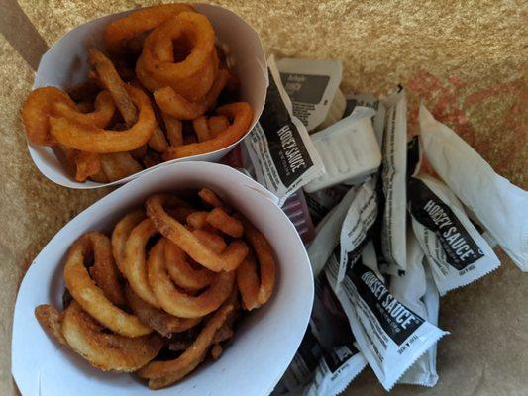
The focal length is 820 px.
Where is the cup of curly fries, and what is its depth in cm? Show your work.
Position in the image: (145, 93)
Opposite edges: (28, 135), (264, 51)
Size in pixels = √((264 - 28)² + (135 - 51)²) = 251 px
Actual size ≈ 10.9 cm
Distance from the camera = focal length × actual size / size in pixels = 820 × 10.9 / 251 = 35.6 cm
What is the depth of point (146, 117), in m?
0.34
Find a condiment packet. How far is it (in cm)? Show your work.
Position in the image: (394, 181)
Opposite edges: (392, 272), (400, 86)
Size in pixels = √((400 - 392)² + (272 - 86)²) = 186 px
Actual size ≈ 8.9 cm
Distance from the camera = focal length × actual size / size in pixels = 820 × 8.9 / 186 = 39.2 cm
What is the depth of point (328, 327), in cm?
41.2
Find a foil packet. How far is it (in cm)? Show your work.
Position in the image: (281, 144)
Opposite edges: (269, 58), (287, 197)
Size in pixels = √((287 - 269)² + (197 - 58)²) = 140 px
Actual size ≈ 6.4 cm
Distance from the camera = focal length × actual size / size in pixels = 820 × 6.4 / 140 = 37.5 cm
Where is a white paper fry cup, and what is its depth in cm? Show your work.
Position in the image: (77, 65)
Opposite edges: (28, 145), (264, 51)
Size in pixels = √((264 - 28)² + (145 - 51)²) = 254 px
Actual size ≈ 11.5 cm
Distance from the camera = focal length × actual size / size in pixels = 820 × 11.5 / 254 = 37.1 cm
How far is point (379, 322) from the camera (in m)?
0.37
